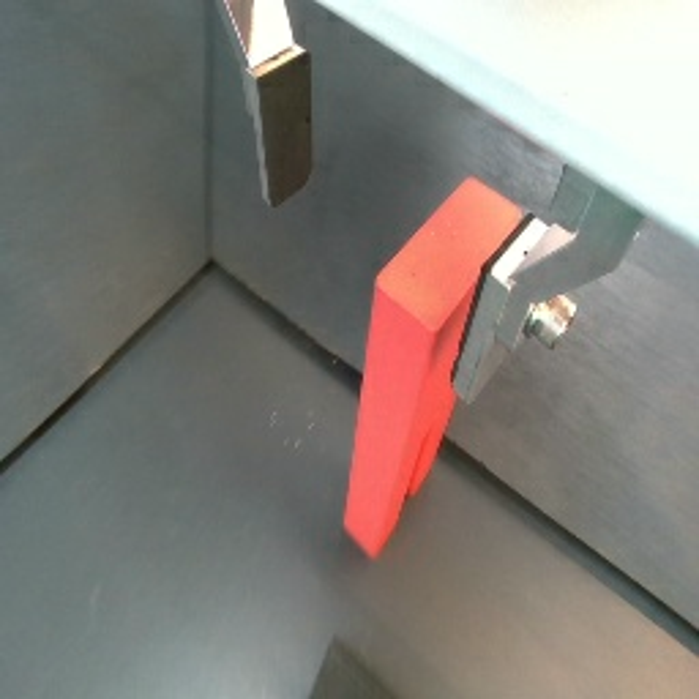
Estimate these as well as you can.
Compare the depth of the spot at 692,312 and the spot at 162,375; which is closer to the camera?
Should be the spot at 692,312.

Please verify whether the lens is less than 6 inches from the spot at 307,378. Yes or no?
no

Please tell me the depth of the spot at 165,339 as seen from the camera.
That's 12.2 inches.

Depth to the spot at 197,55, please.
Somewhere near 13.3 inches.

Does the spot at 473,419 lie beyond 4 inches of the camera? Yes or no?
yes

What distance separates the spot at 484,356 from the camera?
About 4.8 inches from the camera.

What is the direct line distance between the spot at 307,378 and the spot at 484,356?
Estimated: 7.6 inches.

